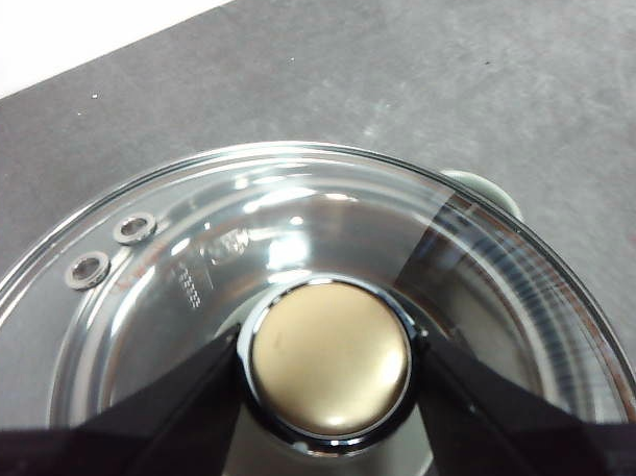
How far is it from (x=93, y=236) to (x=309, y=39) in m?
0.471

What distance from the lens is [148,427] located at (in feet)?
0.259

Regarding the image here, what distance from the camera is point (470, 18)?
611 mm

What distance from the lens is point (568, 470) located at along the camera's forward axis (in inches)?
2.38

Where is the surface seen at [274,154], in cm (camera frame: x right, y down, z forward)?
(-2.0, -3.8, 21.7)

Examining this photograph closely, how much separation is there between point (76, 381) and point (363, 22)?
1.853 feet

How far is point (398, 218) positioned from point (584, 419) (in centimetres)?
10.0

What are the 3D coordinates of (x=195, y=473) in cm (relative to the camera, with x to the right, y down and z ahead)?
(-2.4, 4.7, 9.4)

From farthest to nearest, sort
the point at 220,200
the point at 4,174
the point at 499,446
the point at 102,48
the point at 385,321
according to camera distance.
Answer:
the point at 102,48, the point at 4,174, the point at 220,200, the point at 385,321, the point at 499,446

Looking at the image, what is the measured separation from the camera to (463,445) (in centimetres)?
9.3

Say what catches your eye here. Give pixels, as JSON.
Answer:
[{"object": "pot handle", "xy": [487, 190]}]

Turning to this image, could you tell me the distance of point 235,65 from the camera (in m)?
0.555

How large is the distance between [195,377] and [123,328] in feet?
0.309

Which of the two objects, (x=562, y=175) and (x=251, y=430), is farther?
(x=562, y=175)

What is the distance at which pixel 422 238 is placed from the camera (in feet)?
0.662

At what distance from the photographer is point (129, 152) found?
0.474 m

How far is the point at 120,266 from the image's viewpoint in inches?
7.28
